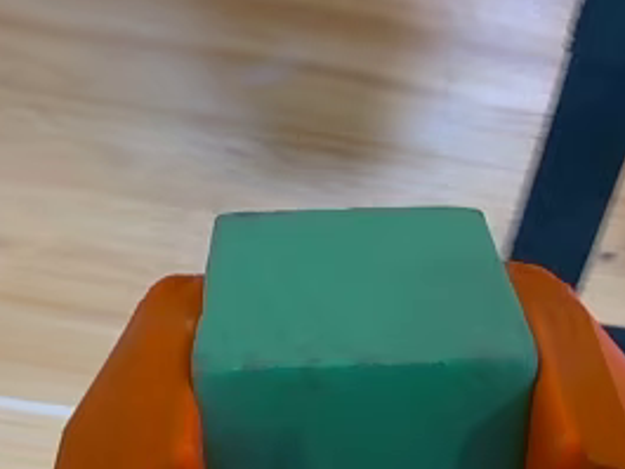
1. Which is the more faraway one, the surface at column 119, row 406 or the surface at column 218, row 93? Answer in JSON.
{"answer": "surface at column 218, row 93"}
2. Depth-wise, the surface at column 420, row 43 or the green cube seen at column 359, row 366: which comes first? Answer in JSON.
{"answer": "green cube seen at column 359, row 366"}
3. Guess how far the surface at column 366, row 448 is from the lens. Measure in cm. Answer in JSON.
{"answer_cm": 12.1}
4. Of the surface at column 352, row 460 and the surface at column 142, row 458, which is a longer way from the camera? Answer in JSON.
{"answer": "surface at column 352, row 460"}
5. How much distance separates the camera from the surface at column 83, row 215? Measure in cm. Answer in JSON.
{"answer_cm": 20.7}
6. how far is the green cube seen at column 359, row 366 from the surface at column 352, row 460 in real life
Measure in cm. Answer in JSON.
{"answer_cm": 1.5}
